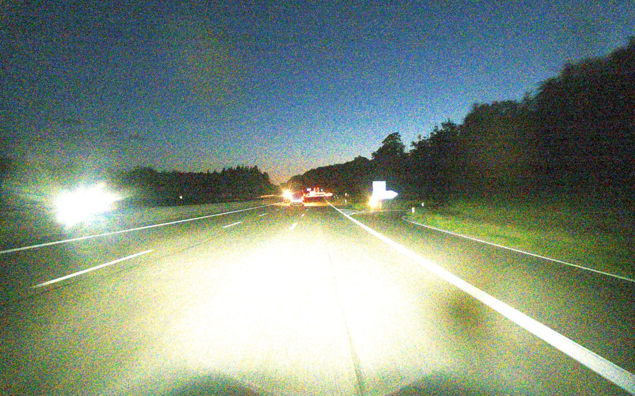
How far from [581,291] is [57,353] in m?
8.00

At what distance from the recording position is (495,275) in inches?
439

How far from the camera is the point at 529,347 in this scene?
18.8ft

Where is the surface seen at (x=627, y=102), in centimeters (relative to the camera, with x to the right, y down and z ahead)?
(1384, -407, 2416)

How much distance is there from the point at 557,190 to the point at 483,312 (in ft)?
78.5

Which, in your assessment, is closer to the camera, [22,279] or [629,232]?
[22,279]

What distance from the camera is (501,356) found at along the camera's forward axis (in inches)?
212

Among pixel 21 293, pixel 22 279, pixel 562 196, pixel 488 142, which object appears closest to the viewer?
pixel 21 293

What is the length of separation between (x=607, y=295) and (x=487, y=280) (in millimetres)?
2085

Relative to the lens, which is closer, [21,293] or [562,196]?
[21,293]

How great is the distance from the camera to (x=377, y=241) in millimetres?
19601

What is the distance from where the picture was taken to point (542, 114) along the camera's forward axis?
98.3 ft

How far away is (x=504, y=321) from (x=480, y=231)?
16.8 metres

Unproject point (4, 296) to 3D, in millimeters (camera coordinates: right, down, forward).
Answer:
(-4716, 1424, 8289)

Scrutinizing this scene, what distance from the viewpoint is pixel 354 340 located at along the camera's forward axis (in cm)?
588

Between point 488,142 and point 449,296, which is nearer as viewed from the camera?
point 449,296

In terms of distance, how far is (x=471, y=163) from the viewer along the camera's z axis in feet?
149

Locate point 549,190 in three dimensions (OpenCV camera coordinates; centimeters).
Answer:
(1188, -36, 2772)

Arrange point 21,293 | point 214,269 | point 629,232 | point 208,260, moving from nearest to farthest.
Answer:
1. point 21,293
2. point 214,269
3. point 208,260
4. point 629,232

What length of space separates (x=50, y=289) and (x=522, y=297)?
763cm

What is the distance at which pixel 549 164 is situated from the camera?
103 ft

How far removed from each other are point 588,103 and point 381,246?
613 inches

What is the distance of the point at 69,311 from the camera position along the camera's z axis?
7208 mm
